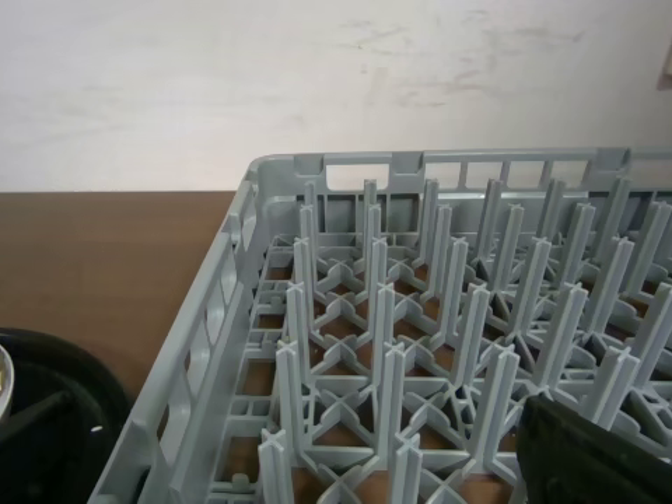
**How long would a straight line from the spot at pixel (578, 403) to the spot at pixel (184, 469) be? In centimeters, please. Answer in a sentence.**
The distance separating the spot at pixel (578, 403) and the spot at pixel (184, 469) is roughly 23.8 centimetres.

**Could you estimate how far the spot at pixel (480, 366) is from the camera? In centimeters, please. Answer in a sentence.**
The distance between the lens and the spot at pixel (480, 366) is 32.5 centimetres.

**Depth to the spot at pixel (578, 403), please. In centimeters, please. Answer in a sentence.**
The range from the camera to the spot at pixel (578, 403) is 29.4 centimetres.

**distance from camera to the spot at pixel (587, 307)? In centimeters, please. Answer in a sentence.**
In camera coordinates, the spot at pixel (587, 307) has a depth of 35.1 centimetres.

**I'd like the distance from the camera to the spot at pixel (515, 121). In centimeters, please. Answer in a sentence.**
In camera coordinates, the spot at pixel (515, 121) has a depth of 58.3 centimetres.

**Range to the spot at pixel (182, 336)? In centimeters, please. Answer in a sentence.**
The camera is separated from the spot at pixel (182, 336) by 22.4 centimetres.

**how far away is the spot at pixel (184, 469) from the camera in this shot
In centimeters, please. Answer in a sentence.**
From the viewpoint of this photo, the spot at pixel (184, 469) is 21.0 centimetres away.

